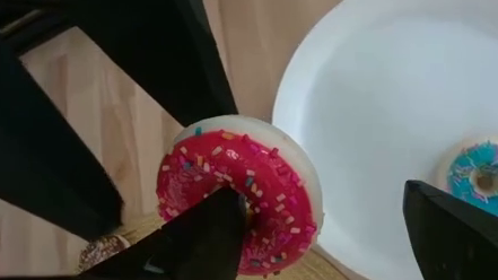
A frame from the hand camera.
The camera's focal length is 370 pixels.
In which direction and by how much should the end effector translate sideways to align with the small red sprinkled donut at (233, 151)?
That's 2.6 cm to the left.
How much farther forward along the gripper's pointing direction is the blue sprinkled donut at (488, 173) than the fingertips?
Close to 8.2 cm.
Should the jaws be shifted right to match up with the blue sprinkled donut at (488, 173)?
Yes.
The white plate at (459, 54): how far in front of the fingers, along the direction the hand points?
Close to 14.1 cm.
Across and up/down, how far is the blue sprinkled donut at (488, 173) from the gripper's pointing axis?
Move 9.2 cm to the right and 3.1 cm down.
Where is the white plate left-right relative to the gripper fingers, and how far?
Close to 9.2 cm to the right.
